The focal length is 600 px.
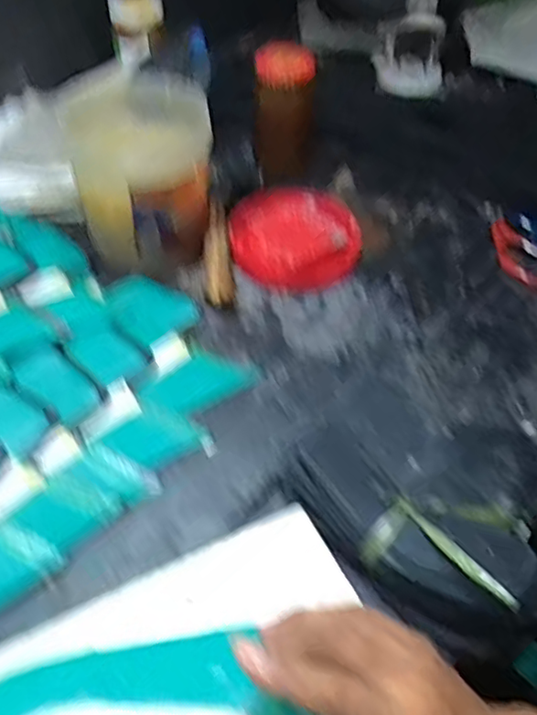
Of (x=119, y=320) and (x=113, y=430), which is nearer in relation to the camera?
(x=113, y=430)

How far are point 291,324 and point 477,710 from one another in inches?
12.20

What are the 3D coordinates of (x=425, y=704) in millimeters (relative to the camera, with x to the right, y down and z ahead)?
(71, 157, 269)

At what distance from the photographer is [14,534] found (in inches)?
14.53

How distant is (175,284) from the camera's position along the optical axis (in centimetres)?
54.4

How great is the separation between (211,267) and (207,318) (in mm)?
47

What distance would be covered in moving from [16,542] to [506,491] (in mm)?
325

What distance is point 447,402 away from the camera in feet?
1.525

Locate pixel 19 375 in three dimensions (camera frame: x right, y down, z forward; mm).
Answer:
(-181, 13, 437)

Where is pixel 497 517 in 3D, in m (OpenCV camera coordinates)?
(0.152, 0.106, 0.398)

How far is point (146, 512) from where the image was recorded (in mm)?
396

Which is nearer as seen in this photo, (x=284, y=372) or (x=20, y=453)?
(x=20, y=453)

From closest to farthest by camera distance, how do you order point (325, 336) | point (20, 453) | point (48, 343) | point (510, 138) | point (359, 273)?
point (20, 453)
point (48, 343)
point (325, 336)
point (359, 273)
point (510, 138)

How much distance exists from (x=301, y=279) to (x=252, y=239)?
0.061 m

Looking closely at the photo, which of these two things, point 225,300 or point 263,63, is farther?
point 263,63

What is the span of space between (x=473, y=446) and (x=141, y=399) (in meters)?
0.247

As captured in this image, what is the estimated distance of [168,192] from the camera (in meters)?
0.481

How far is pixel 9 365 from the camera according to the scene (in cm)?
44.0

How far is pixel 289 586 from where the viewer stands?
13.65 inches

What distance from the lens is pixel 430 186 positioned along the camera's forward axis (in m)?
0.659

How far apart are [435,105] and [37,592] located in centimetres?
76.3

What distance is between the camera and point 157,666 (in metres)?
0.307

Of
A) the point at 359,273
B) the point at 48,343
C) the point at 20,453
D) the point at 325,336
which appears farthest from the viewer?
the point at 359,273
